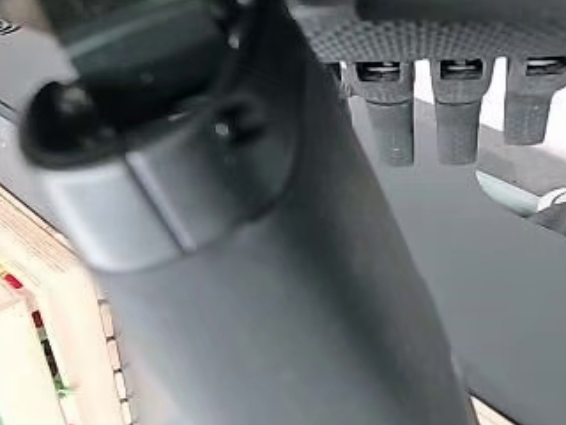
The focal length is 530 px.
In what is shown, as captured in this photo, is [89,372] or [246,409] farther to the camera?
[89,372]

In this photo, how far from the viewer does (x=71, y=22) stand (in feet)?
0.191

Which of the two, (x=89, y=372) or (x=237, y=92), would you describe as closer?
(x=237, y=92)

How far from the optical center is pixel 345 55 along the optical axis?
90mm

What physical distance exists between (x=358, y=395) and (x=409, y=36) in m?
0.052

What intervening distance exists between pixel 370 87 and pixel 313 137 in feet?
0.263

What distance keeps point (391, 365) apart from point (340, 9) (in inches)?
1.90

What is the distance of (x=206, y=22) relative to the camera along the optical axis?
5.7cm

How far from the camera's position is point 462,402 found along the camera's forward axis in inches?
3.32

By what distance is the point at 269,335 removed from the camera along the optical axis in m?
0.063

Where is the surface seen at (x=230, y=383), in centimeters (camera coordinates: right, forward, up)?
(-0.6, 6.7, -2.1)

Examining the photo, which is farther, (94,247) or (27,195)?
(27,195)

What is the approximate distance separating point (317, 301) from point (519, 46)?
0.173 feet

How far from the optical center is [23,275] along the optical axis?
0.705m

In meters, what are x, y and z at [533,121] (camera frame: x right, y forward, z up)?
(0.086, 0.173, 0.032)

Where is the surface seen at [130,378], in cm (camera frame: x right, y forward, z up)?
(-19.8, 76.6, -22.1)

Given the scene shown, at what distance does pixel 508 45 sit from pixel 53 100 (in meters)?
0.063

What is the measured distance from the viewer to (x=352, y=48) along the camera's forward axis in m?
0.086

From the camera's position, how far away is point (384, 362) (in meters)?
0.071

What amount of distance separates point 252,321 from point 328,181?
1.8 centimetres

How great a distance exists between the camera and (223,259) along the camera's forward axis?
58 mm
